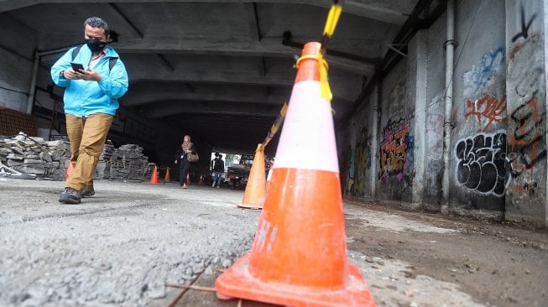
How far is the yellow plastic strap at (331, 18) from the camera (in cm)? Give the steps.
Edge pixels: (337, 3), (327, 36)
Physical size ~ 14.2 cm
Size in the image = sqrt((337 - 327)**2 + (36 - 3)**2) = 34 px
Focal length ~ 310 px
Distance from the camera = focal length * physical size / size in the image = 310 * 14.2 / 34 = 129.5 cm
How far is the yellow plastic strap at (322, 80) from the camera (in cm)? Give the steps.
Edge pixels: (296, 57), (332, 98)
Physical size ~ 25.2 cm
Size in the image = sqrt((332 - 296)**2 + (98 - 57)**2) = 55 px
Distance from the camera = focal length * physical size / size in the image = 310 * 25.2 / 55 = 142.0 cm
